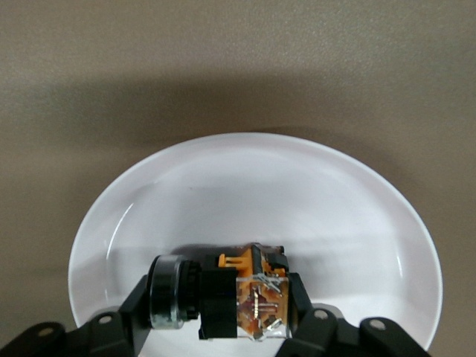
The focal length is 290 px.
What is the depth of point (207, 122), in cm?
13.9
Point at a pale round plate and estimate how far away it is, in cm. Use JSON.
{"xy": [359, 247], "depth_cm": 15.2}
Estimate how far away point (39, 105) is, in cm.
13.9
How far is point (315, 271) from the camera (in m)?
0.160
